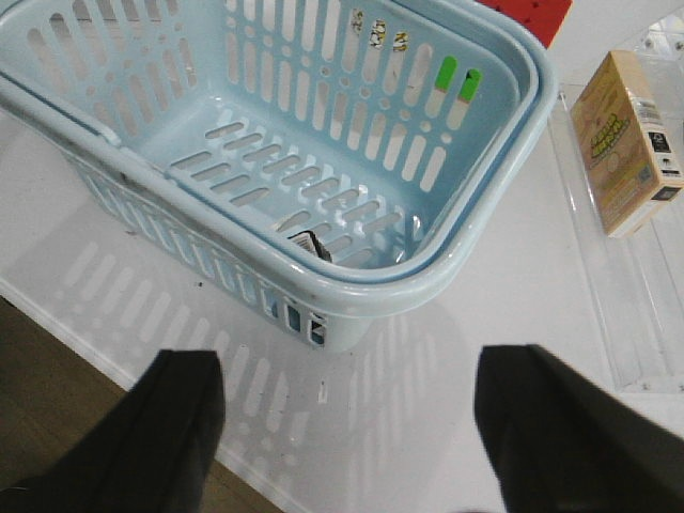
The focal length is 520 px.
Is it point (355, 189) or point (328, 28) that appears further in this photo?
point (355, 189)

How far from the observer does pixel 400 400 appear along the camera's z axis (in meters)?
0.397

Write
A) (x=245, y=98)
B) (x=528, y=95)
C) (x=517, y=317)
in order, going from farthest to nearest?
(x=245, y=98) > (x=517, y=317) > (x=528, y=95)

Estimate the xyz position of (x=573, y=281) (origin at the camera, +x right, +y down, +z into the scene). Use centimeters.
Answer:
(20.5, 3.3, 46.3)

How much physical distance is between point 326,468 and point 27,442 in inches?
36.94

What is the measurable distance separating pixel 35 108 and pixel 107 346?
19.6 cm

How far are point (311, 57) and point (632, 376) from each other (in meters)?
0.363

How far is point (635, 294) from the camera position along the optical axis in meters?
0.464

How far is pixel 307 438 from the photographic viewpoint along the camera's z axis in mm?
377

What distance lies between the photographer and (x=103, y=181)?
35.7cm

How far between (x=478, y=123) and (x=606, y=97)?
0.640 ft

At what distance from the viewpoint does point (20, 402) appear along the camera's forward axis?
3.553 feet

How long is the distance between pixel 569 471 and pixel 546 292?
1.327 feet

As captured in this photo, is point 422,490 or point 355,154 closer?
point 422,490

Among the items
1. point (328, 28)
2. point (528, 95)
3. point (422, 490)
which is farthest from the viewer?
point (328, 28)

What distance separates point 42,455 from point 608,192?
109.6 centimetres

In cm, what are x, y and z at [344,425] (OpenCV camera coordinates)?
(0.4, 13.2, 38.4)

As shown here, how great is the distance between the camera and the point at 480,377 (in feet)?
0.361

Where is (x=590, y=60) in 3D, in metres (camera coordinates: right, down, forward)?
(0.290, -0.212, 0.612)

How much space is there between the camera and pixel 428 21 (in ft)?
1.154

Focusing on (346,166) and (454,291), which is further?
(346,166)

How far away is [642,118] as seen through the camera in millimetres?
446

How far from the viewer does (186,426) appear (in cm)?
8.7
